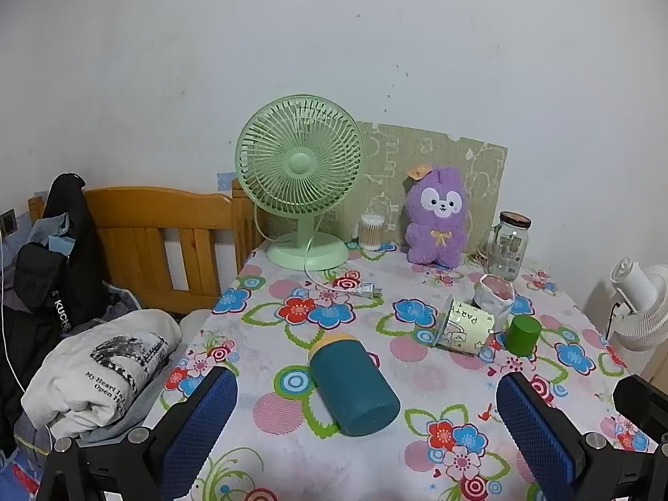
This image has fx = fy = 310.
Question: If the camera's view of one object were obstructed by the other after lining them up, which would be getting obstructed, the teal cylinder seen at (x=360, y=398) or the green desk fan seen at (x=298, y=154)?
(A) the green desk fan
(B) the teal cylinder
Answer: (A)

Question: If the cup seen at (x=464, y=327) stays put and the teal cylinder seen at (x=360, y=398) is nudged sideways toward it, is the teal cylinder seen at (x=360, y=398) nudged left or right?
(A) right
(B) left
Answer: (A)

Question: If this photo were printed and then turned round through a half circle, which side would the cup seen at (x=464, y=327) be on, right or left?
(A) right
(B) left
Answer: (B)

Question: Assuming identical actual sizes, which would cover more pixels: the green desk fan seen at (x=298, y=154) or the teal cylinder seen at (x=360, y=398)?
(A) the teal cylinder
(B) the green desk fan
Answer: (A)

